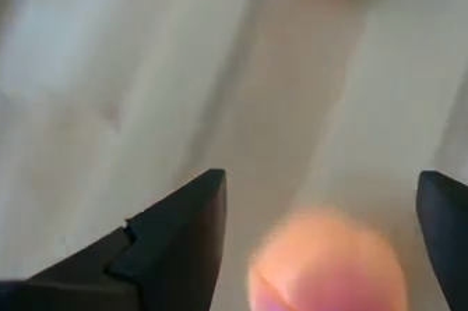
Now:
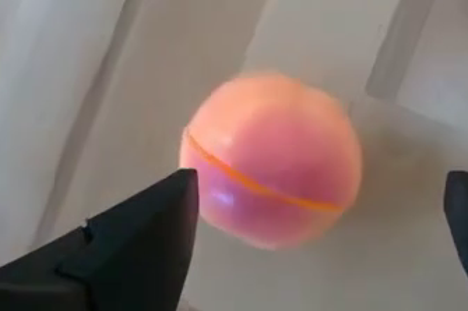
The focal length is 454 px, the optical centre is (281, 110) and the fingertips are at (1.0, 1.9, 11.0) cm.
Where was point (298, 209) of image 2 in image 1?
out of view
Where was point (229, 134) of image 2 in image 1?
[293, 272]
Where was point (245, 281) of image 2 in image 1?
out of view
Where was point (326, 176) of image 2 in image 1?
[377, 309]
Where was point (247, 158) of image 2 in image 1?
[308, 294]
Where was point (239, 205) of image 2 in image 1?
out of view
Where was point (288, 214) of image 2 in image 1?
out of view
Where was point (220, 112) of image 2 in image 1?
[284, 250]
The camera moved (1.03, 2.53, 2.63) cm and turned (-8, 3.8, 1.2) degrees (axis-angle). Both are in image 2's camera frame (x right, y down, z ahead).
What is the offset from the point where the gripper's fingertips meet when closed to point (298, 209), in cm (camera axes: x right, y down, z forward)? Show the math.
In image 1: out of view, so can't triangulate
Depth ≈ 13.3 cm
Right of the camera = (x - centre x) × depth / focal length = (298 - 281) × 13.3 / 454 = 0.5 cm
Down from the camera = (y - centre y) × depth / focal length = (209 - 110) × 13.3 / 454 = 2.9 cm
Offset = (right, down, depth) - fingertips = (0.5, 2.9, 13.3) - (1.0, 1.9, 11.0) = (-0.5, 1.0, 2.3) cm
If I closed now, would that point be between the fingertips? no
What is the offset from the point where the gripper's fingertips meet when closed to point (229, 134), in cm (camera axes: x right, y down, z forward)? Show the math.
In image 1: (293, 272)
Lens distortion: small
With the camera's turn undone = (293, 272) rotated by (8, -3.8, -1.2) degrees = (266, 204)
Disparity in y = 204 - 134 = 70 px
Pixels from centre = 204 - 110 = 94 px
Depth = (focal length × move down - pixels from centre × move ahead) / disparity = (454 × 2.53 - 94 × 2.63) / 70 = (1148.62 - 247.22) / 70 = 901.4 / 70 = 12.9 cm
Right of the camera = (x - centre x) × depth / focal length = (229 - 281) × 12.9 / 454 = -1.5 cm
Down from the camera = (y - centre y) × depth / focal length = (134 - 110) × 12.9 / 454 = 0.7 cm
Offset = (right, down, depth) - fingertips = (-1.5, 0.7, 12.9) - (1.0, 1.9, 11.0) = (-2.5, -1.2, 1.9) cm
If I closed now, would that point be between the fingertips? no
